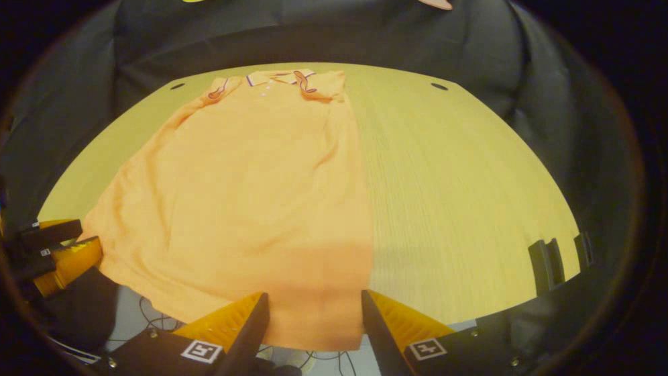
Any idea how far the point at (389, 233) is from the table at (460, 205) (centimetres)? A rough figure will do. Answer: 10
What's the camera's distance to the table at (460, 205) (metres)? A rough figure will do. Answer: 0.21
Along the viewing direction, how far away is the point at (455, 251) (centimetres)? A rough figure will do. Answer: 17
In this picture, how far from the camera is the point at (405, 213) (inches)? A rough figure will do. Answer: 8
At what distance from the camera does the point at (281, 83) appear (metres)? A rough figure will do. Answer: 0.44
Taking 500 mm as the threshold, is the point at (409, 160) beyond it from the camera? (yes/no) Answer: No.
